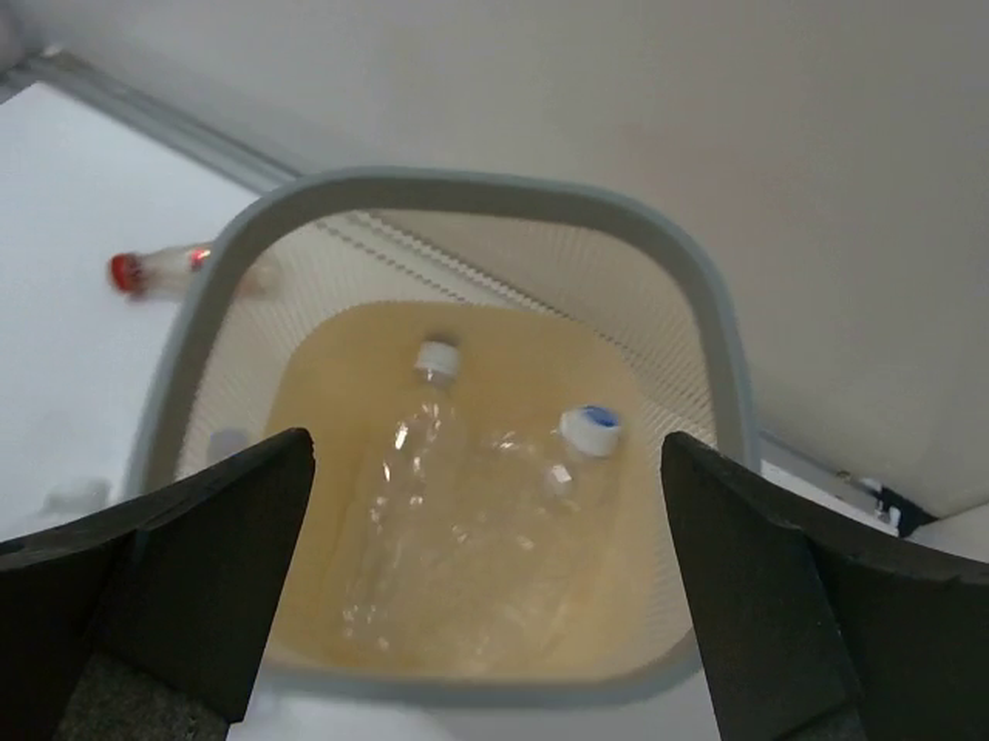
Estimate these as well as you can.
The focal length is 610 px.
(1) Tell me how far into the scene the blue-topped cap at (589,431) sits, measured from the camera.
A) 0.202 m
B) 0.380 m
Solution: B
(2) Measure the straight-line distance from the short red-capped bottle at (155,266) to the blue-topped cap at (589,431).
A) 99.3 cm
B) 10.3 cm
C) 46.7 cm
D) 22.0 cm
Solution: C
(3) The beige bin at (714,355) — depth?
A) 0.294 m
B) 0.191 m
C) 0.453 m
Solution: A
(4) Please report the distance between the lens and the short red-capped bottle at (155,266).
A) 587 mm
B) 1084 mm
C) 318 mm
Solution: A
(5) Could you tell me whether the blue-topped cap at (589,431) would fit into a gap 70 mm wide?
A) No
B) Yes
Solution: B
